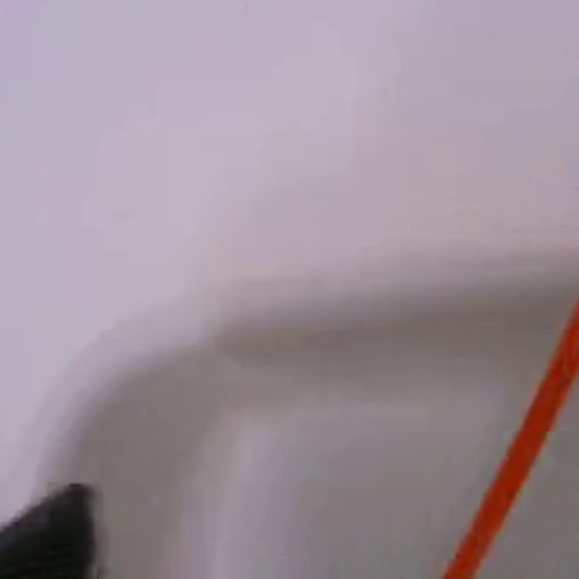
- TCP approach offset of the shallow white dish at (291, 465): 49 millimeters
- side offset from the gripper to the shallow white dish: left: 17 millimeters
